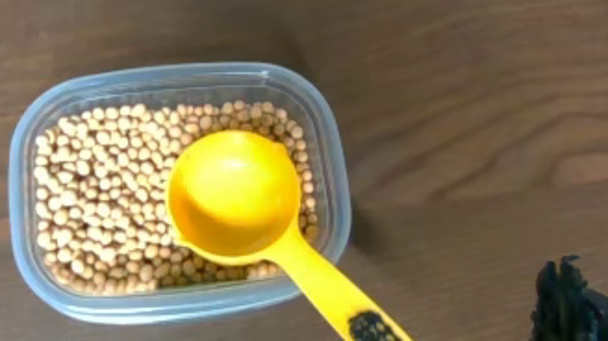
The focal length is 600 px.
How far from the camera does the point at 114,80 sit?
28.7cm

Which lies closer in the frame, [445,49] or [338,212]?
[338,212]

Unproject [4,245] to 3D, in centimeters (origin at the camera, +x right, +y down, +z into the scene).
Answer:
(-17.1, 4.4, 32.5)

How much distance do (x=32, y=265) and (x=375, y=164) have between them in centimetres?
21.1

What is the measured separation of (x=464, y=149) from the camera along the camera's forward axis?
396mm

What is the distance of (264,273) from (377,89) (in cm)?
15.4

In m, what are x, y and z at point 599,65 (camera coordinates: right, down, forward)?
(0.194, -0.071, 0.429)

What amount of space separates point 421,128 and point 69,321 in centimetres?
24.2

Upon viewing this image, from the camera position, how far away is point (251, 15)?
38.8 centimetres

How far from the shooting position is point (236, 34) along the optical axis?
15.07 inches

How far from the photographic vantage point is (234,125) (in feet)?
1.043

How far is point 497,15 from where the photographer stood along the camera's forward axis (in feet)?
1.390

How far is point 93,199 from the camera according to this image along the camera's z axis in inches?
11.33

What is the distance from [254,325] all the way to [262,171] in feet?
0.331

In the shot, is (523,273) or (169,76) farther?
(523,273)

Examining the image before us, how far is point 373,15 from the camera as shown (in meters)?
0.406

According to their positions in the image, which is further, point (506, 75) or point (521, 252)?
point (506, 75)

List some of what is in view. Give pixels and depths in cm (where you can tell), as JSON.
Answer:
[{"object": "empty yellow scoop", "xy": [236, 195], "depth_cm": 29.4}, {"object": "clear tub", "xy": [21, 208]}]
